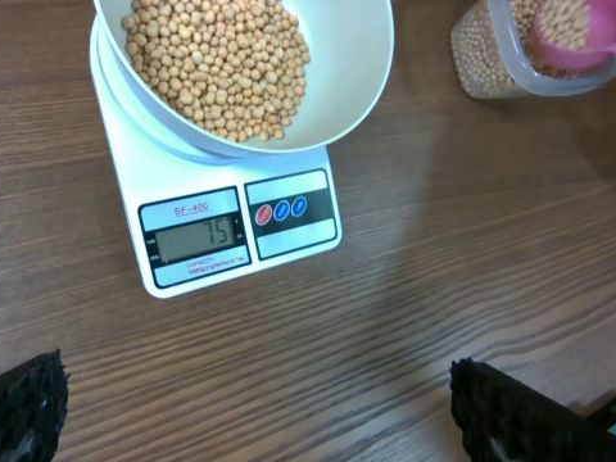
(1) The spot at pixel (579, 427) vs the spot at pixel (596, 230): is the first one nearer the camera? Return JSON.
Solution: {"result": true}
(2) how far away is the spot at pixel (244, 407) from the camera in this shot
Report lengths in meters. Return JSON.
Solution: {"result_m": 0.29}
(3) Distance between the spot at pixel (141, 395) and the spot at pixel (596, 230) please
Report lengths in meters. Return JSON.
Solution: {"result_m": 0.51}
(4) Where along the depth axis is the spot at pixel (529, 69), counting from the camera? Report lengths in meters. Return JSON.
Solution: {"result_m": 0.35}
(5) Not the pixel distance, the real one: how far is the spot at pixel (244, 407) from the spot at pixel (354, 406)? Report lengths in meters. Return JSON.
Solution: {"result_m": 0.09}
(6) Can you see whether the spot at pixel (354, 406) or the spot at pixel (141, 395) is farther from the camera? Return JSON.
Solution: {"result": "spot at pixel (354, 406)"}
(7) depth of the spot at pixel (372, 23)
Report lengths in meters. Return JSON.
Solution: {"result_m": 0.26}
